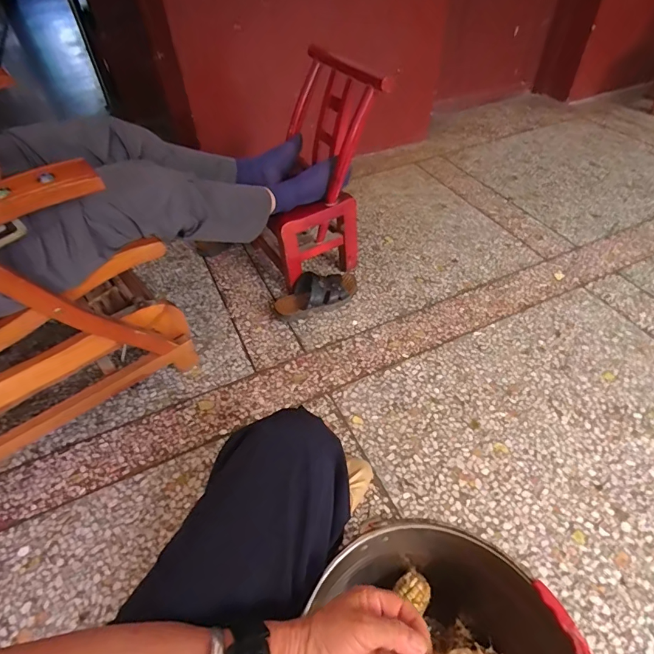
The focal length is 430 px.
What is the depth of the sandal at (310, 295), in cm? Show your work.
Edge pixels: (273, 305), (356, 282)
Actual span ≈ 25.6 cm
Span in pixels = √((356 - 273)² + (305 - 282)²) = 86 px
Depth = focal length × actual span / span in pixels = 430 × 25.6 / 86 = 128.0 cm
